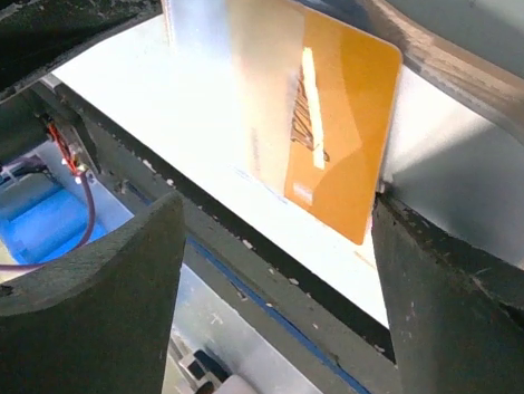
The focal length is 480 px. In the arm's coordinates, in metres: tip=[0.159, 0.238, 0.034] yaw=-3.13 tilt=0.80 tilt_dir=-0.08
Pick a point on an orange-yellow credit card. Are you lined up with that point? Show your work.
Orange-yellow credit card: pixel (317, 71)
Going straight down, the gripper lands at: (319, 170)
Error right in the picture ≈ -0.006 m
Error up in the picture ≈ 0.037 m
Picture right, in the arm's axes = (cos(yaw), sin(yaw)) = (cos(-3.13), sin(-3.13)) = (-1.000, -0.012)
Picture up, in the arm's axes = (-sin(yaw), cos(yaw)) = (0.012, -1.000)
Move = error right * picture right + error up * picture up = -0.006 * (-1.000, -0.012) + 0.037 * (0.012, -1.000) = (0.006, -0.037) m
Goal = tip + move = (0.159, 0.238) + (0.006, -0.037) = (0.165, 0.201) m
Length of the move = sqrt(0.006^2 + (-0.037)^2) = 0.037 m
Lined up (within 0.02 m)? 0.037 >= 0.02, so no
